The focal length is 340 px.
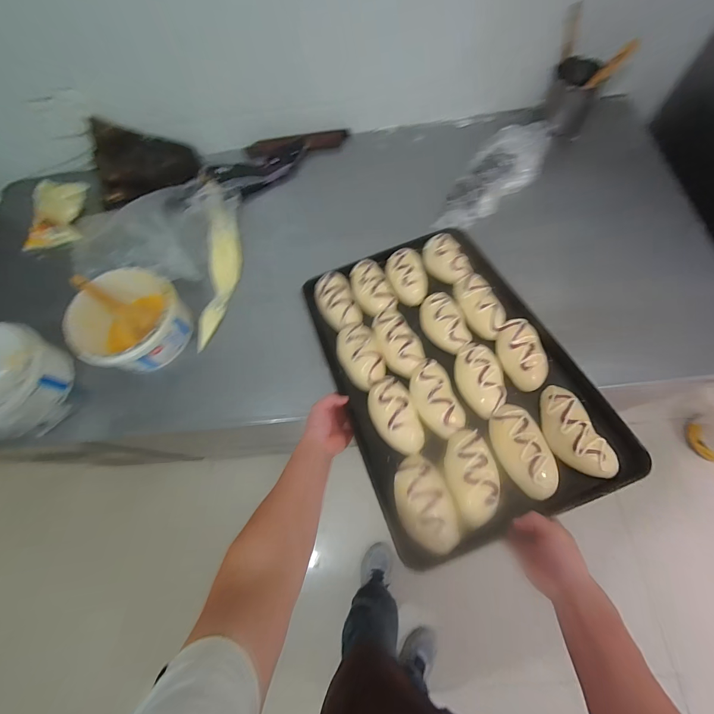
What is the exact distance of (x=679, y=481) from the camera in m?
1.299

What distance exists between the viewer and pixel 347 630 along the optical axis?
2.856 feet

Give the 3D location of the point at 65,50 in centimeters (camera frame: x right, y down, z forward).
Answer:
(-77.8, -81.9, 90.1)

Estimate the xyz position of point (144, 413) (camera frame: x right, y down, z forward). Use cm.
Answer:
(-49.5, 13.3, 78.8)

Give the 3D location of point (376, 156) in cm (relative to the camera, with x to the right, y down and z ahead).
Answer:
(5.5, -54.8, 92.3)

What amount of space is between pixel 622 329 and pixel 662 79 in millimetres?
676

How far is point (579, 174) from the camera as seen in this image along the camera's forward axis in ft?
2.930

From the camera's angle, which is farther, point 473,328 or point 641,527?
point 641,527

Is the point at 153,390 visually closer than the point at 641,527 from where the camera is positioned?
Yes

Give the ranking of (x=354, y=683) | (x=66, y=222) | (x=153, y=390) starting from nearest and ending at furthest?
(x=354, y=683), (x=153, y=390), (x=66, y=222)

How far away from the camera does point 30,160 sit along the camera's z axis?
89.9 cm

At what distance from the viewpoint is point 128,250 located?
0.838 m

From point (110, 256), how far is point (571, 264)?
1.227m

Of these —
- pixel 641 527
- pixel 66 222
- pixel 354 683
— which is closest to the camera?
pixel 354 683

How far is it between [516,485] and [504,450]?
0.052 metres

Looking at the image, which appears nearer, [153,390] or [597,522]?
[153,390]

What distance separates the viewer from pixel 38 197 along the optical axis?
86.6 centimetres

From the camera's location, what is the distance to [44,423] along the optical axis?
706mm

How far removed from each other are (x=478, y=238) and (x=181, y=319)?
86.7 cm

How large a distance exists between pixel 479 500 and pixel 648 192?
862 millimetres

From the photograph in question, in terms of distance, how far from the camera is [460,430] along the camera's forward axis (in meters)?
0.559

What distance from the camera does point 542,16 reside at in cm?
89.1

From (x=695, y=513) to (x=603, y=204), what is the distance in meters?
1.240
